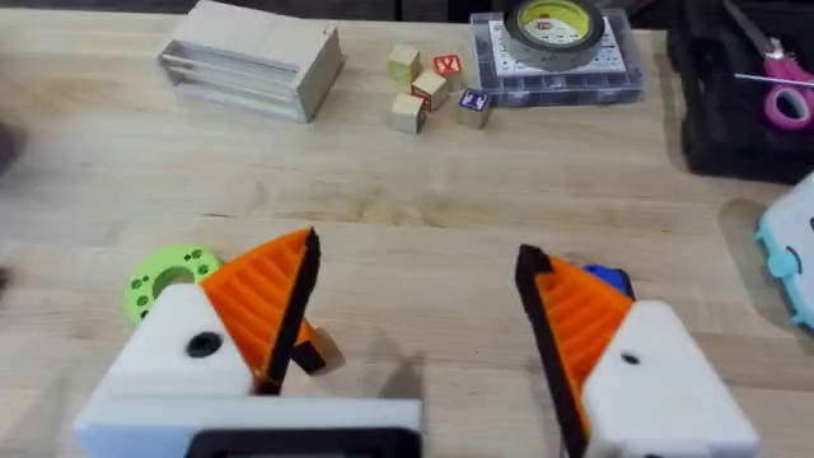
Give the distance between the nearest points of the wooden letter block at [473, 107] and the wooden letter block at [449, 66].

31 mm

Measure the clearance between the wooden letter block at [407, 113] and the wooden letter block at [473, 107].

34 mm

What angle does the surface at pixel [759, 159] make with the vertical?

2 degrees

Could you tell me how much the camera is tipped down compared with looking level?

61 degrees

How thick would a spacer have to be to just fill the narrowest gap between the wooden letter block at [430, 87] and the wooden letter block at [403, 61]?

21 mm

